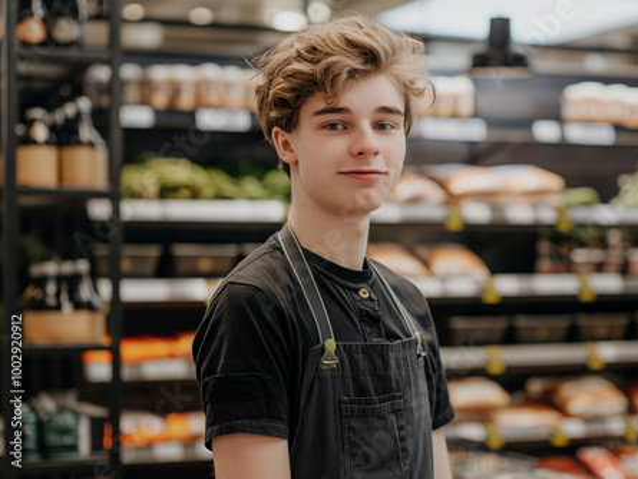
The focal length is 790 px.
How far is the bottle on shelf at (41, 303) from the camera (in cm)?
320.5
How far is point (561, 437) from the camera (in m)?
4.32
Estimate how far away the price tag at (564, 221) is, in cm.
439.1
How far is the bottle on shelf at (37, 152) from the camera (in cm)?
307.4
